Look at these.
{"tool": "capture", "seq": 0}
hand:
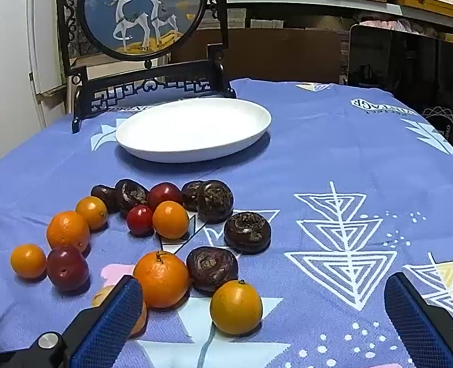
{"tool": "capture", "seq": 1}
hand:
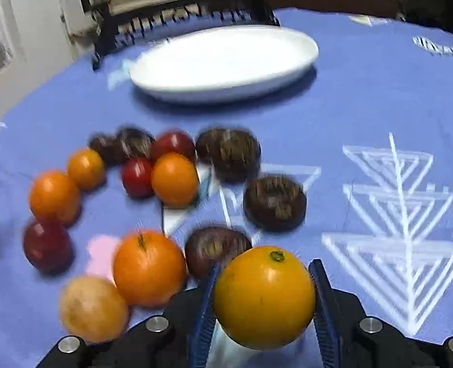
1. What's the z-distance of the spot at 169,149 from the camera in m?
It's roughly 0.238 m from the lens.
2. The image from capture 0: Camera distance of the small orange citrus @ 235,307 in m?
I'd estimate 0.186 m.
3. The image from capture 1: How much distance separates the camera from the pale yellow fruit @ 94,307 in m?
The camera is 0.141 m from the pale yellow fruit @ 94,307.
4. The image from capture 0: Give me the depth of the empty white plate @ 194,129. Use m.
Around 0.539 m.
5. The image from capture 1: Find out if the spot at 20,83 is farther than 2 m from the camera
no
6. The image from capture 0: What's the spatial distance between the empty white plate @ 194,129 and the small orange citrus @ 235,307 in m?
That's roughly 0.401 m.
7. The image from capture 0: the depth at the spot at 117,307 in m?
It's about 0.091 m away.
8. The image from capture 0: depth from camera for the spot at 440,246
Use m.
0.241 m, roughly.
